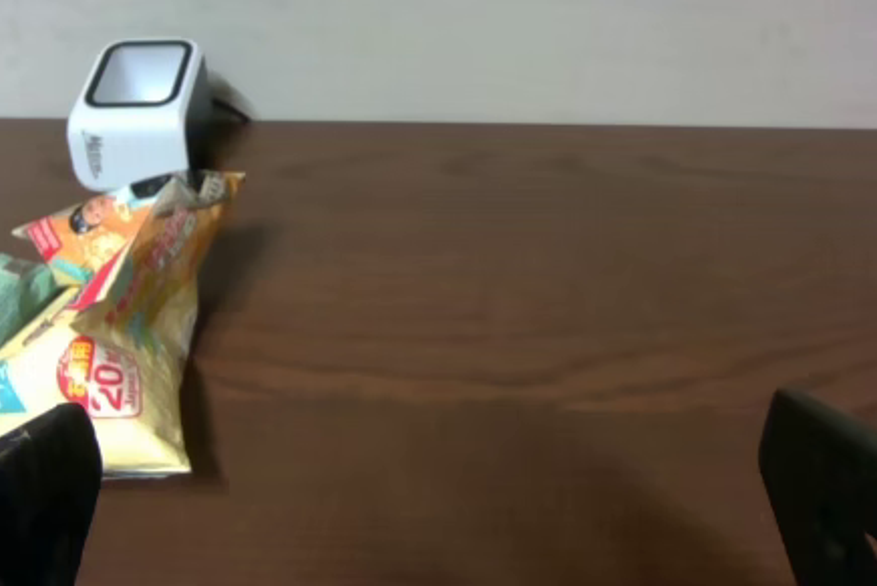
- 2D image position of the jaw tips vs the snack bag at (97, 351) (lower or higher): lower
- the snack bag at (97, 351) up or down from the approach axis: down
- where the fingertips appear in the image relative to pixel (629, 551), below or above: above
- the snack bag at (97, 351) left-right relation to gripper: left
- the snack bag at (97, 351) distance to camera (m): 0.264
